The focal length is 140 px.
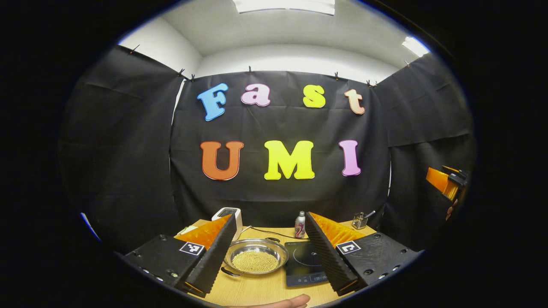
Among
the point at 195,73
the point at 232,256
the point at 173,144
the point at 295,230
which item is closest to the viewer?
the point at 232,256

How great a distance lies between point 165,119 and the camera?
72.4 cm

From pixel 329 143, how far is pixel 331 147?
3.2cm

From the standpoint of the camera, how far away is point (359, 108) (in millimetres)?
893

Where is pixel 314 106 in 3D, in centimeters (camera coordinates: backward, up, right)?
(-90.7, 42.4, 30.2)

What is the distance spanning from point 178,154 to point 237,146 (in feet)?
1.507

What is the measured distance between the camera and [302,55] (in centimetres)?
99.7

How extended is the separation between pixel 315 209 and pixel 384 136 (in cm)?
85.2

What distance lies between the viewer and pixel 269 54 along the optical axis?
3.275 feet

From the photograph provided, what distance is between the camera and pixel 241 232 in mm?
649

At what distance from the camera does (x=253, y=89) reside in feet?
2.920

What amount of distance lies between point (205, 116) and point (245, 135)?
0.349 metres

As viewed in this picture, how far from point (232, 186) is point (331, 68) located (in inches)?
58.15

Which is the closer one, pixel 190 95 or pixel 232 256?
pixel 232 256

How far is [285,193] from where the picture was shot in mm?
850

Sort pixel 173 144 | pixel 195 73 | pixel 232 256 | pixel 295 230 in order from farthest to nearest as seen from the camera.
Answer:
pixel 195 73 > pixel 173 144 > pixel 295 230 > pixel 232 256

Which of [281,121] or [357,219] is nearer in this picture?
[357,219]

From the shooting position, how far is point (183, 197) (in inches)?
31.19

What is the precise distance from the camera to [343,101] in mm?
902

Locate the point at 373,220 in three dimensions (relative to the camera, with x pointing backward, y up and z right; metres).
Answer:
(-0.704, -0.528, 0.742)

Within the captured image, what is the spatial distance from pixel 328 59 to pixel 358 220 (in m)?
1.641

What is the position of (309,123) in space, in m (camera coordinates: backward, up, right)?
(-0.893, 0.264, 0.246)

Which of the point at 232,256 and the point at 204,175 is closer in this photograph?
the point at 232,256
